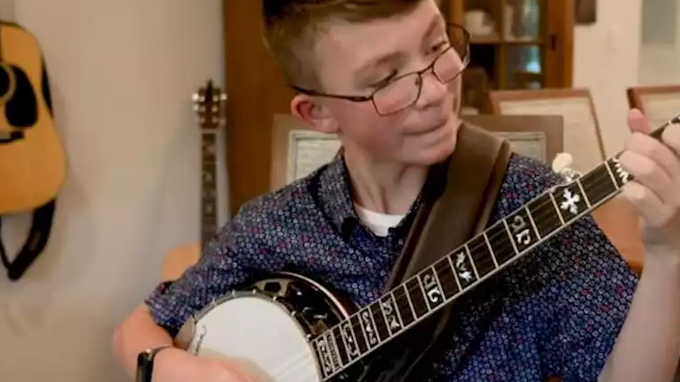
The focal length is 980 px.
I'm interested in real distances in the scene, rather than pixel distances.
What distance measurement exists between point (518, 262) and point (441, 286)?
4.3 inches

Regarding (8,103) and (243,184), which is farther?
(243,184)

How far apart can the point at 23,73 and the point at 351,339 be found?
1.71 meters

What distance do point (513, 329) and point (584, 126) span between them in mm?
1650

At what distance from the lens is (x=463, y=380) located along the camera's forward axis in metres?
1.04

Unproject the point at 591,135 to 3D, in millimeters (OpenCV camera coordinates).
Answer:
(675, -149, 2592)

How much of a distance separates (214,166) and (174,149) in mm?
175

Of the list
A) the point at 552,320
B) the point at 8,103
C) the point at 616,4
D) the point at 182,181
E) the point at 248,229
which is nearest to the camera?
the point at 552,320

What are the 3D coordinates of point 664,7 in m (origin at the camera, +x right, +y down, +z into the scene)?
(2.33, -1.32, 6.91)

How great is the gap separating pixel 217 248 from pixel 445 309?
14.8 inches

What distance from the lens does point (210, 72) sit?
2.96 meters

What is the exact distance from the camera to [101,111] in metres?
2.75

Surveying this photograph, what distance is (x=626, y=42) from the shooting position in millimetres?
4267

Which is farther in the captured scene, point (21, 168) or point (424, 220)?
point (21, 168)

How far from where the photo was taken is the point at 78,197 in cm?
274

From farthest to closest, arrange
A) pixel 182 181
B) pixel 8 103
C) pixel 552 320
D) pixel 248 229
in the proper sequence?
1. pixel 182 181
2. pixel 8 103
3. pixel 248 229
4. pixel 552 320

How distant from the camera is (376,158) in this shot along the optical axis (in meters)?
1.07

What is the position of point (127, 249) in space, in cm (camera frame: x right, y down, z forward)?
(-61, 17, 286)

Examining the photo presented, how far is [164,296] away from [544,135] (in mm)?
894

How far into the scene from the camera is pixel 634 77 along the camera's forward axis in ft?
14.2

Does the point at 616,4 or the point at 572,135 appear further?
the point at 616,4

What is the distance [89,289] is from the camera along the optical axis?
2.79 metres

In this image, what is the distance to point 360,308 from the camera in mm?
1086
